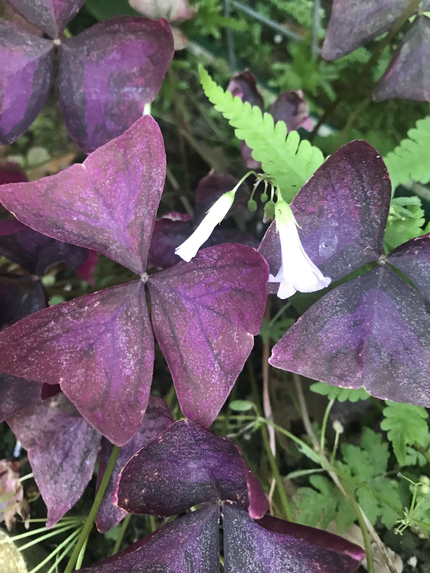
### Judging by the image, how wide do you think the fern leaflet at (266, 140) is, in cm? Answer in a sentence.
To fit around the fern leaflet at (266, 140), the fingers should spread 1.2 cm.

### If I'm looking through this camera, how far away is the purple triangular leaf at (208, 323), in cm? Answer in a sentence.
The depth of the purple triangular leaf at (208, 323) is 14.1 cm.

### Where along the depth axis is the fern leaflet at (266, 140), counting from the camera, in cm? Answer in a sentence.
In this image, the depth of the fern leaflet at (266, 140) is roughly 14.9 cm.

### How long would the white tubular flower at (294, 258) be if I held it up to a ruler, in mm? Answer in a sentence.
In the real world, the longest dimension of the white tubular flower at (294, 258) is about 22 mm.

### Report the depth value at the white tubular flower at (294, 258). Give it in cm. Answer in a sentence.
From where the picture was taken, the white tubular flower at (294, 258) is about 13.1 cm away.

